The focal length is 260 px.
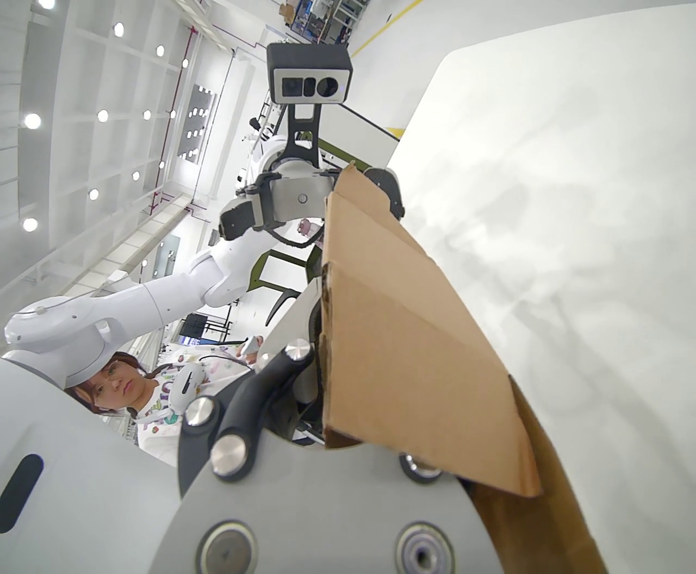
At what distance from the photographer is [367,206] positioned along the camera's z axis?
12.3cm

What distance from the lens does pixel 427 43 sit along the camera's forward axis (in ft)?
5.905

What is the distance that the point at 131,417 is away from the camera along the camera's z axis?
2.441ft

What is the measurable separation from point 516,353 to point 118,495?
467 millimetres

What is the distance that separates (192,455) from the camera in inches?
2.39

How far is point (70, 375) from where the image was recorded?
368mm

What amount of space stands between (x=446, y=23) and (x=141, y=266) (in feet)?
20.998

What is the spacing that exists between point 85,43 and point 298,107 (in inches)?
214.28

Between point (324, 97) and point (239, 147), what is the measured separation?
6.579 metres

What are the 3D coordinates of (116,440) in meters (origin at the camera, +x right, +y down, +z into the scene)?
(-0.294, 0.220, 0.308)

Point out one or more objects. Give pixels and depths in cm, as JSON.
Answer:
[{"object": "carton", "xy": [403, 353], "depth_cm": 6.6}]

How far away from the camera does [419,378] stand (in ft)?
0.210

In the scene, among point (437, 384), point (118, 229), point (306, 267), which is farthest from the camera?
point (118, 229)

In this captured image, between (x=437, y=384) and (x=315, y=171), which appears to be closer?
(x=437, y=384)

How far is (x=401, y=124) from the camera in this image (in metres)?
1.817

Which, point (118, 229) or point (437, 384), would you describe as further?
point (118, 229)

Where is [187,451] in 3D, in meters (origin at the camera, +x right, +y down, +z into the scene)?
(-0.039, 0.045, 0.061)

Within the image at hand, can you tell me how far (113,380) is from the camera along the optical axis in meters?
0.701
